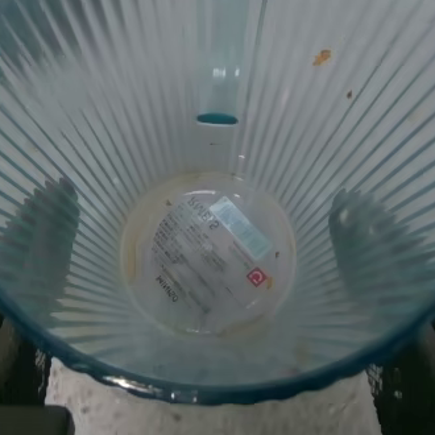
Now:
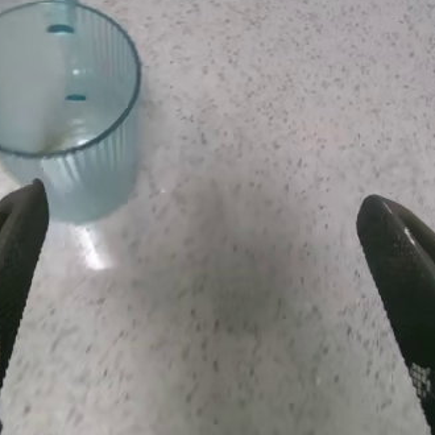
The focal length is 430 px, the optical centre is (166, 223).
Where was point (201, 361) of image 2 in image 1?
out of view
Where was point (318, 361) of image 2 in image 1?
out of view
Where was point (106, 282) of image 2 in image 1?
out of view
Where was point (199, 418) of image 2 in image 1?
out of view
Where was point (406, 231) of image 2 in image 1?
on the gripper
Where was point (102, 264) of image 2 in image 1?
out of view
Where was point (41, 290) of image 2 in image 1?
out of view
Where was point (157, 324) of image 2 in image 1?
out of view
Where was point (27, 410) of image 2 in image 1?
out of view
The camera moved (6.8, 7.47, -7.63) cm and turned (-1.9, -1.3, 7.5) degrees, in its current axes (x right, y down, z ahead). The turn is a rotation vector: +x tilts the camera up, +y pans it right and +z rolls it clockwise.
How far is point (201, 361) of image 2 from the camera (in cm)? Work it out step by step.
Match in image 1: out of view, so can't triangulate
Estimated depth ≈ 25.5 cm
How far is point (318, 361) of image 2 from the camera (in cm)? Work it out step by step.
Match in image 1: out of view, so can't triangulate
Estimated depth ≈ 25.7 cm
